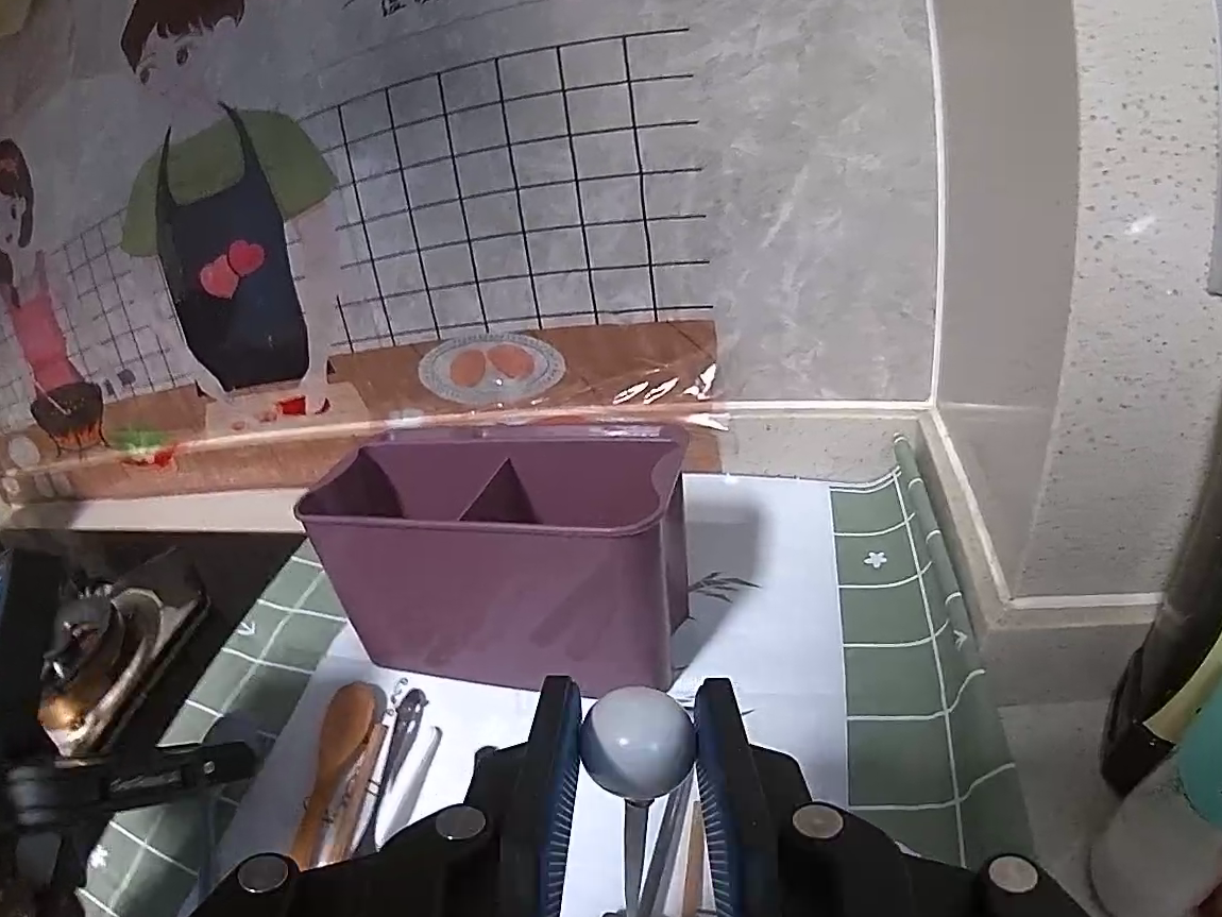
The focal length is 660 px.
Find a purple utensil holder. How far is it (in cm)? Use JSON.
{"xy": [519, 558], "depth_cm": 27.4}
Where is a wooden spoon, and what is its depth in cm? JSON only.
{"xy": [353, 711], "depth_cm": 32.1}
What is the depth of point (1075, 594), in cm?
25.0
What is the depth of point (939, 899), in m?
0.07
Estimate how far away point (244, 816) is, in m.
0.27
